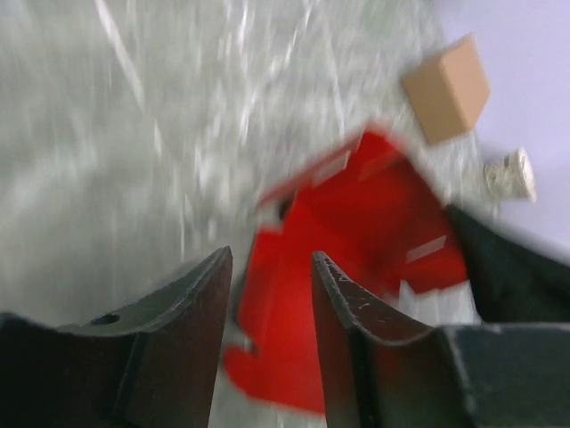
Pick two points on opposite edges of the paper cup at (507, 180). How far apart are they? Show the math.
Real size ≈ 8.1 cm
Endpoints: (487, 186), (532, 173)
Size in pixels = √((532 - 487)² + (186 - 173)²) = 47 px
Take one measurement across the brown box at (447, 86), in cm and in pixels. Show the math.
Real size ≈ 9.2 cm
Endpoints: (435, 57), (467, 131)
Size in pixels = √((467 - 435)² + (131 - 57)²) = 81 px
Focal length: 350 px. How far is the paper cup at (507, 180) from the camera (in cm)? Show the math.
Distance from the camera = focal length · real size / size in pixels = 350 · 8.1 / 47 = 60.3 cm
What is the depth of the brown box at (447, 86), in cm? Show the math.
Distance from the camera = focal length · real size / size in pixels = 350 · 9.2 / 81 = 39.8 cm
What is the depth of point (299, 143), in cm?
26.3
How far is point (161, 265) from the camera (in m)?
0.171
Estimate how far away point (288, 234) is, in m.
0.232
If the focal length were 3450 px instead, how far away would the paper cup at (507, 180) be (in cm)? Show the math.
Distance from the camera = focal length · real size / size in pixels = 3450 · 8.1 / 47 = 594.6 cm
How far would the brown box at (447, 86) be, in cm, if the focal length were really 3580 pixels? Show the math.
Distance from the camera = focal length · real size / size in pixels = 3580 · 9.2 / 81 = 406.6 cm
